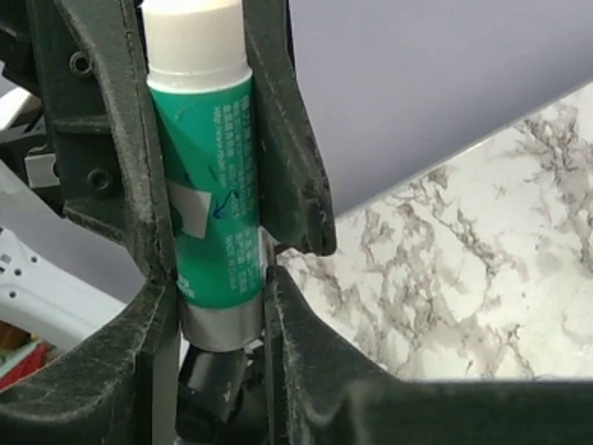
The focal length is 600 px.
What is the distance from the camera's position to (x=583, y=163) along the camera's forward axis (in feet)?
2.07

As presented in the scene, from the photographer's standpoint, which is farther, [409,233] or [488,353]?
[409,233]

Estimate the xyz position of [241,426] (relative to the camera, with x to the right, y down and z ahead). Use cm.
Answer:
(-5.3, 19.3, 56.9)

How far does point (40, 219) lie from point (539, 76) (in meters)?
0.65

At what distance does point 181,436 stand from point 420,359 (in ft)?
1.66

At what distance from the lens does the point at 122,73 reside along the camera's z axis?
10.6cm

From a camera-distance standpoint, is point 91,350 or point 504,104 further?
point 504,104

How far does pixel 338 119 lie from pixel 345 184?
0.10 meters

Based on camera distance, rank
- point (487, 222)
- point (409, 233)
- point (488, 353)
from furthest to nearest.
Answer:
point (409, 233), point (487, 222), point (488, 353)

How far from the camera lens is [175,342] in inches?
3.73

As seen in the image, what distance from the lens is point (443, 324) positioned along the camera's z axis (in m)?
0.59

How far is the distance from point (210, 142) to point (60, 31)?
0.07 meters

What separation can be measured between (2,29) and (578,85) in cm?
70.2

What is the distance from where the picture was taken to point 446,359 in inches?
22.31

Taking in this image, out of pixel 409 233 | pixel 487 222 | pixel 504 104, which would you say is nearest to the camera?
pixel 487 222

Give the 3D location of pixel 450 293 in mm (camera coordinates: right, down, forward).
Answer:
(153, 71, 611)

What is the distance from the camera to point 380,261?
2.254ft

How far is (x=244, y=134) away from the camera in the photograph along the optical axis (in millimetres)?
106

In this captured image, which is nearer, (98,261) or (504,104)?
(504,104)

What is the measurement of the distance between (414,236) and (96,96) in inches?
22.34

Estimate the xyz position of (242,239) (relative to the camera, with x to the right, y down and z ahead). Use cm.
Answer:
(-1.1, 0.3, 11.5)

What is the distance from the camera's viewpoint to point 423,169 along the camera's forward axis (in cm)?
79.4

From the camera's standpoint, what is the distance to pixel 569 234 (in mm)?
584
